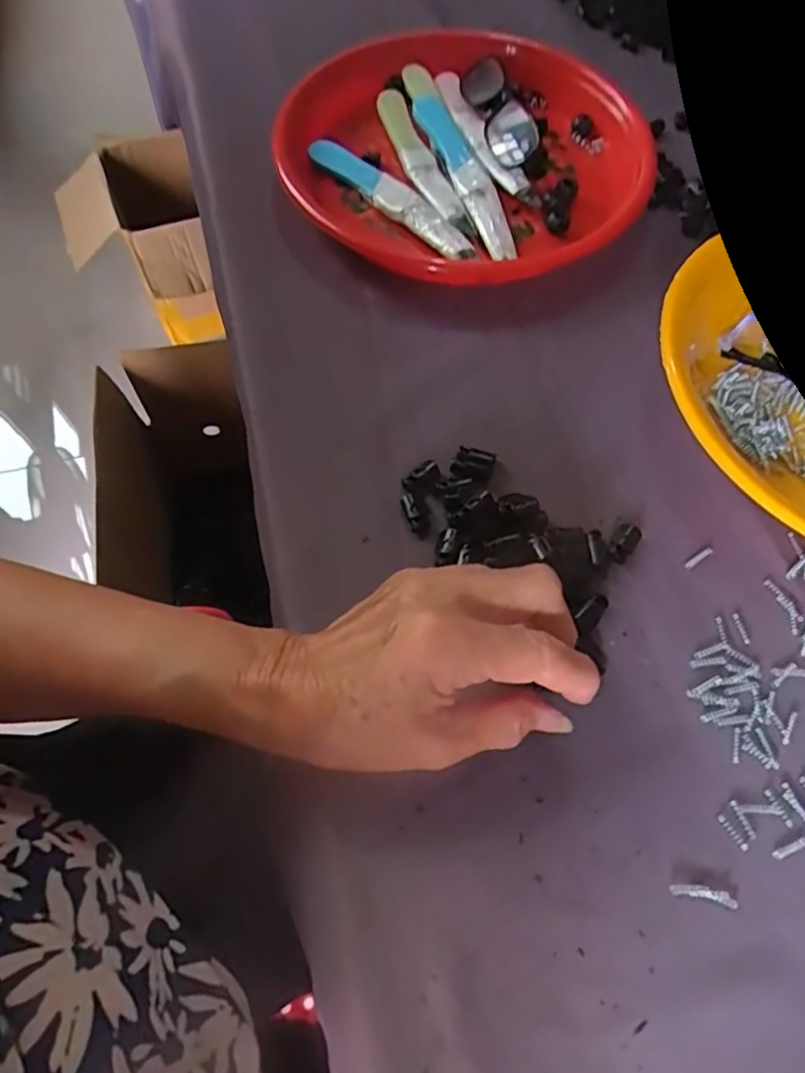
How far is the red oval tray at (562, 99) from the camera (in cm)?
43.1
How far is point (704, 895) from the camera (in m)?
0.250
